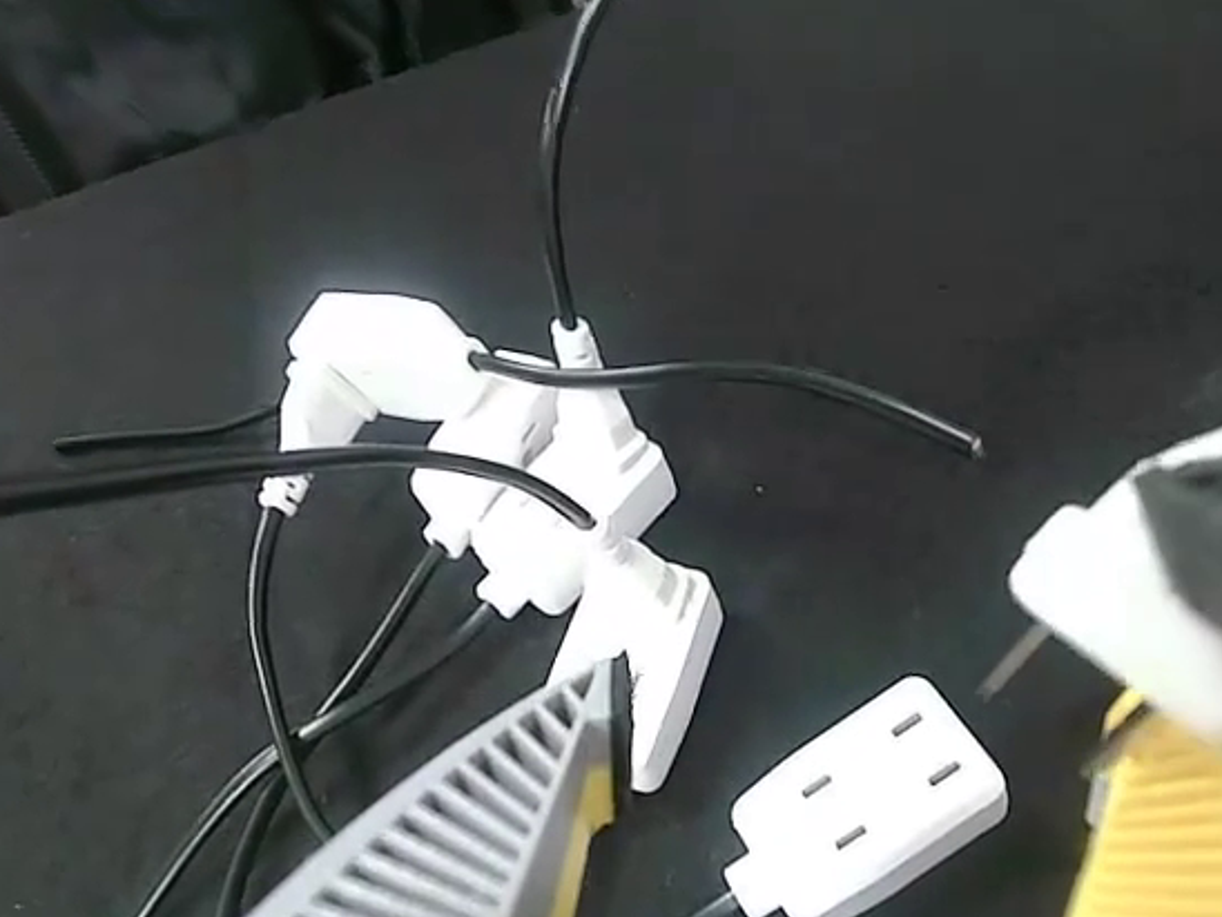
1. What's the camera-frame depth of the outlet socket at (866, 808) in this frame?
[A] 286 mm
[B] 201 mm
B
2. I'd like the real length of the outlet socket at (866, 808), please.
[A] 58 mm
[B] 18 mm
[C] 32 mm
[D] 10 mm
A
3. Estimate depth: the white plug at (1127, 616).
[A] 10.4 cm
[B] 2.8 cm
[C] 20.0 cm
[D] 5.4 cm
A
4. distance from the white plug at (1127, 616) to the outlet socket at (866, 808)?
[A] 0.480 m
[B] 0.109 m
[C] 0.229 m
B
